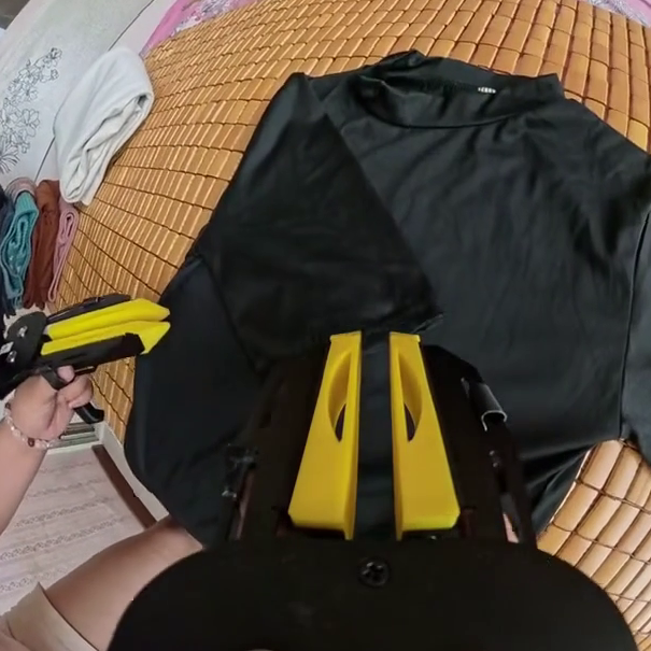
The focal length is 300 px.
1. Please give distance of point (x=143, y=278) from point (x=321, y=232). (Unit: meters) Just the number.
0.285
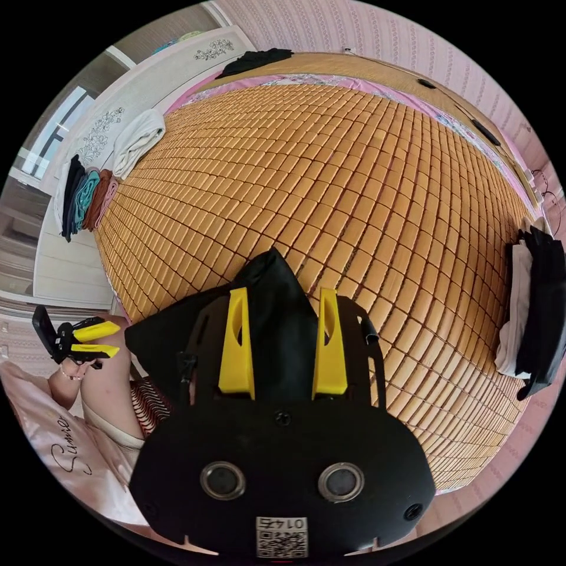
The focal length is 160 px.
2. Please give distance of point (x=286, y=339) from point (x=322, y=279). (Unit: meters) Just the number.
0.084
